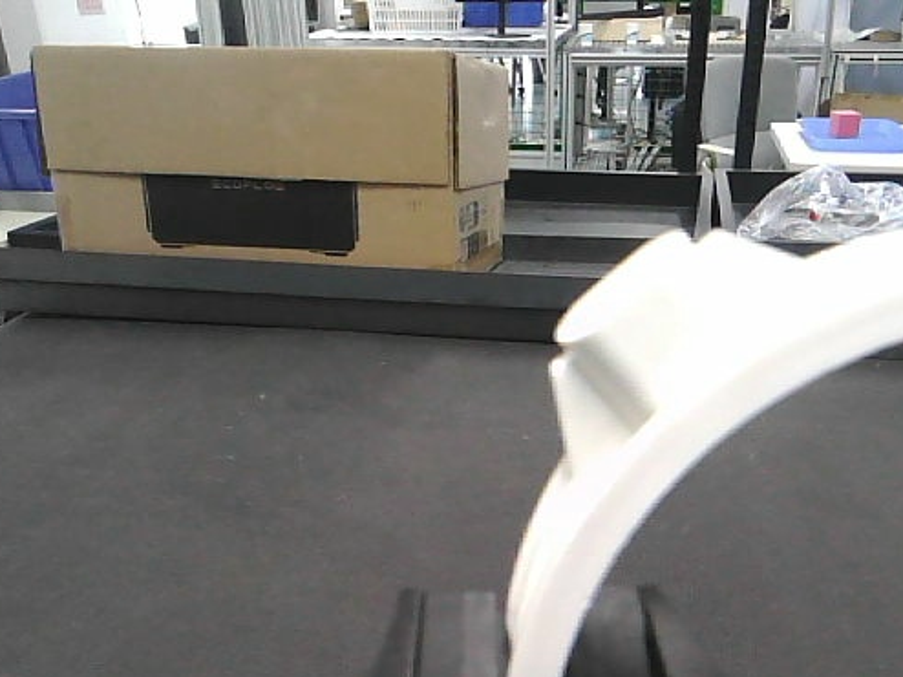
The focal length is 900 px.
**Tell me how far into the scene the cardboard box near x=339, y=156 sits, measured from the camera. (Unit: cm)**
93.8

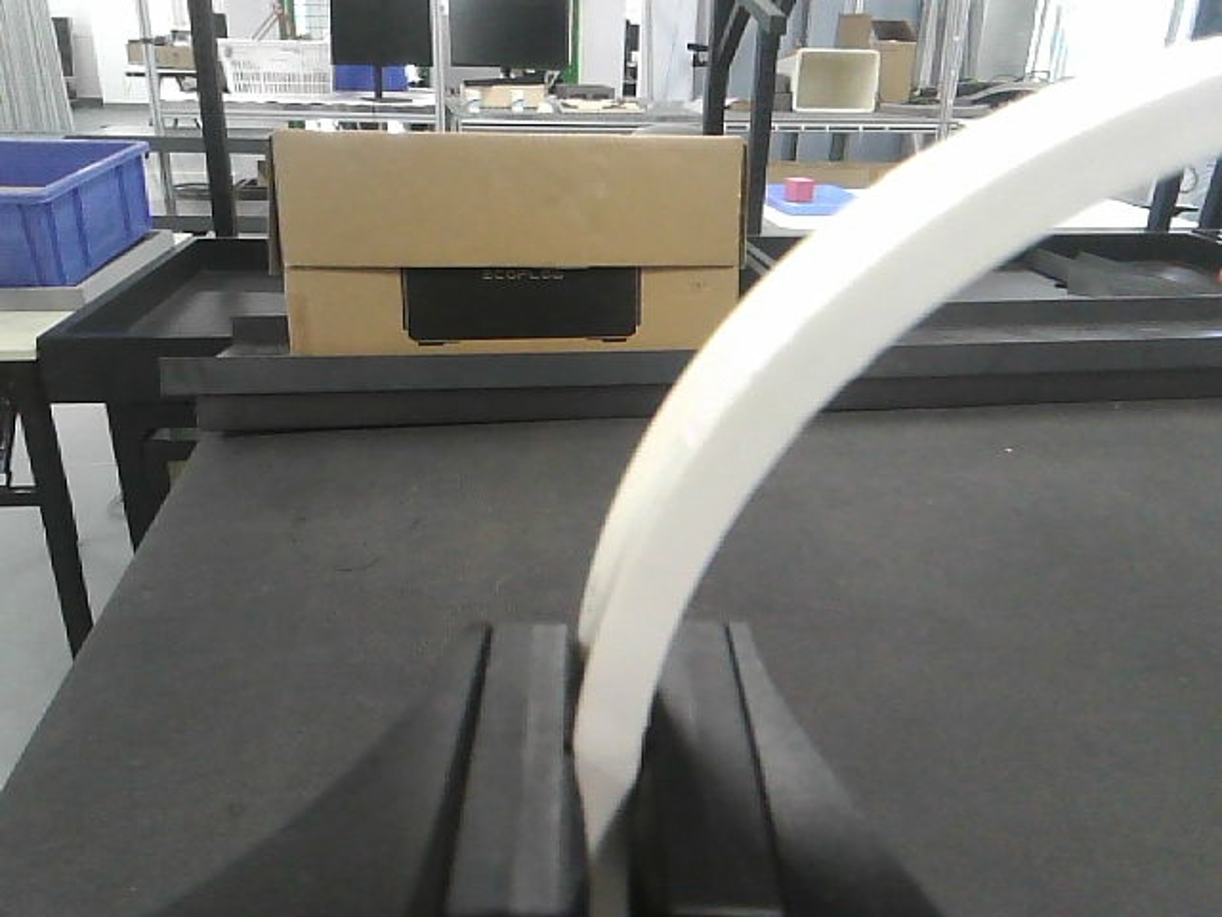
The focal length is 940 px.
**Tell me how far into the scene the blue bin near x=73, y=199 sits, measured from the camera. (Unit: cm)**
137.3

